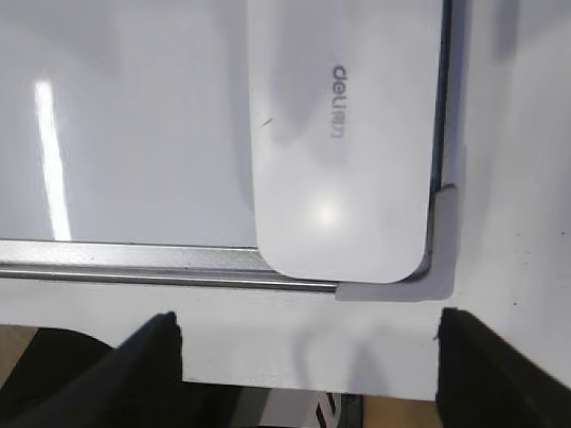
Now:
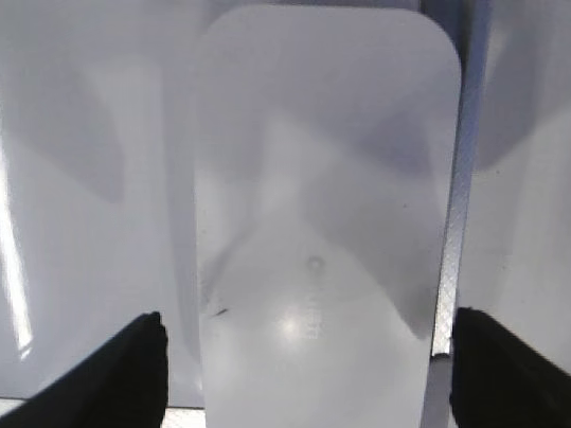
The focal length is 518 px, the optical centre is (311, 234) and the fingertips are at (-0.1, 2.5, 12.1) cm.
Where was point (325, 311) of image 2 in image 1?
[347, 115]
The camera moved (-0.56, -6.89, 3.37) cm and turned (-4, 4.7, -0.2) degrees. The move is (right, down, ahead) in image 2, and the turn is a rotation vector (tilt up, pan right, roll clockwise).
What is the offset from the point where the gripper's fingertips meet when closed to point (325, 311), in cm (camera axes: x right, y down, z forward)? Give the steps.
Same point in image 1: (347, 115)
Lens distortion: small
Corrected for the turn = (347, 115) rotated by (4, -4.7, 0.2) degrees = (305, 77)
Disparity in y = 77 - 311 = -234 px
Pixels from centre = 77 - 234 = -157 px
Depth = (focal length * move down - pixels from centre * move ahead) / disparity = (518 * (-6.89) - (-157) * 3.37) / (-234) = (-3569.02 - (-529.09)) / (-234) = -3039.93 / (-234) = 13.0 cm
Right of the camera = (x - centre x) * depth / focal length = (325 - 311) * 13.0 / 518 = 0.4 cm
Down from the camera = (y - centre y) * depth / focal length = (311 - 234) * 13.0 / 518 = 1.9 cm
Offset = (right, down, depth) - fingertips = (0.4, 1.9, 13.0) - (-0.1, 2.5, 12.1) = (0.5, -0.6, 0.9) cm
Would the fingertips close on that exact spot? maybe
